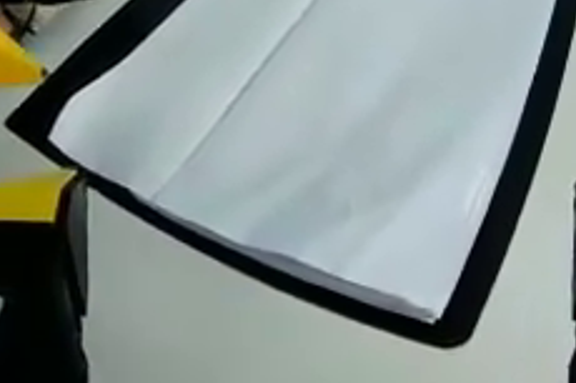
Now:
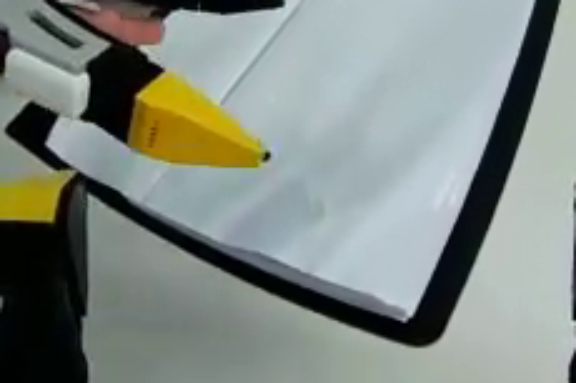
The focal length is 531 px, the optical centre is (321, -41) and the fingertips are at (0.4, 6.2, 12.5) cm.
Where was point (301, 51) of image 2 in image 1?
[317, 49]
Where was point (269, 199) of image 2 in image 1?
[288, 198]
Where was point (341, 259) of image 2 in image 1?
[367, 259]
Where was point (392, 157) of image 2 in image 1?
[416, 158]
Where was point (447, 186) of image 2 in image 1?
[473, 190]
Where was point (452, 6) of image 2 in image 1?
[469, 7]
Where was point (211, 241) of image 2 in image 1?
[227, 241]
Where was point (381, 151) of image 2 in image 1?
[404, 152]
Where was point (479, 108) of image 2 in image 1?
[502, 110]
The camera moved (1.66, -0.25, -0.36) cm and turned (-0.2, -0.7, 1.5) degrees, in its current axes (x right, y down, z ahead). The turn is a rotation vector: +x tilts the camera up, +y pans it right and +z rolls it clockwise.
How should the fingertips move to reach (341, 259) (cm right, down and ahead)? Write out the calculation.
Match in image 1: (367, 259)
Lens distortion: too large to triangulate
Depth ~ 20.6 cm
Right of the camera ~ 0.9 cm
Down from the camera ~ 13.1 cm
Offset = (right, down, depth) - fingertips = (0.9, 13.1, 20.6) - (0.4, 6.2, 12.5) = (0.5, 6.9, 8.1) cm
Between the fingers? no
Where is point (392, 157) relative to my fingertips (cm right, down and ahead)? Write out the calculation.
Match in image 1: (416, 158)
Lens distortion: noticeable, but triangulation still works here
With the camera's turn undone = (416, 158) rotated by (0.2, 0.7, -1.5) degrees = (428, 154)
Shift in x = 428 - 392 = 36 px
Pixels from centre = 428 - 321 = 107 px
Depth = (focal length * move right - pixels from centre * move ahead) / shift = (531 * 1.66 - 107 * (-0.36)) / 36 = (881.46 - (-38.52)) / 36 = 919.98 / 36 = 25.6 cm
Right of the camera ~ 3.7 cm
Down from the camera ~ 10.1 cm
Offset = (right, down, depth) - fingertips = (3.7, 10.1, 25.6) - (0.4, 6.2, 12.5) = (3.3, 3.9, 13.1) cm
Between the fingers? no
